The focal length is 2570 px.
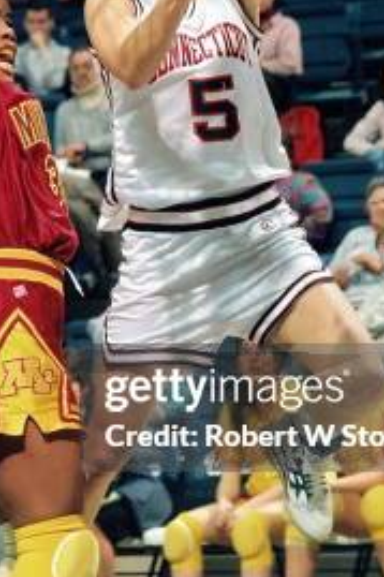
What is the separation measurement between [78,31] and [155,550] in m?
5.29

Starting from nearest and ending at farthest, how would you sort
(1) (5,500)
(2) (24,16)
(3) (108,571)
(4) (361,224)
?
(1) (5,500) → (3) (108,571) → (4) (361,224) → (2) (24,16)

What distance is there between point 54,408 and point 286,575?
531 centimetres

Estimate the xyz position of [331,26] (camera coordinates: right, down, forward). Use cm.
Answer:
(83, -156, 1528)

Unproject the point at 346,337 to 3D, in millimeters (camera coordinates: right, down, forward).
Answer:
(386, 123, 6433)

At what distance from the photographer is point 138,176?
656 centimetres

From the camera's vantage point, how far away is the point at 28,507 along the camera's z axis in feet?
18.7

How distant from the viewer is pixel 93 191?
12.7 m

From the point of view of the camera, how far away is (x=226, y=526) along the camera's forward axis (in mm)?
11119

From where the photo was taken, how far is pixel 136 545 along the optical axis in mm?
11788

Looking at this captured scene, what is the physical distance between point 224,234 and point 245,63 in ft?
1.44

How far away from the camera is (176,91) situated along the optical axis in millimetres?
6450

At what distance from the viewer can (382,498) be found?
418 inches

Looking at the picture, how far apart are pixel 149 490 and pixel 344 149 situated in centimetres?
332

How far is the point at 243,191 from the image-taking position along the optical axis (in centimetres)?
654

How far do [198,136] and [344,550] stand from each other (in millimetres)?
5248

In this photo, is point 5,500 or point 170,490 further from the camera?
point 170,490

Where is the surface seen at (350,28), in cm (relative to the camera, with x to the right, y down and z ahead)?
(95, -155, 1529)

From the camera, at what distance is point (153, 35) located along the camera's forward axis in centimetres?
591

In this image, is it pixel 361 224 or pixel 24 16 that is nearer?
pixel 361 224

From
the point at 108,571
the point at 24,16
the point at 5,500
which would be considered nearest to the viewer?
the point at 5,500

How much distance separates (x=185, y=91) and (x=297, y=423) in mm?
1128

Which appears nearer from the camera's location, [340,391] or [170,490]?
[340,391]
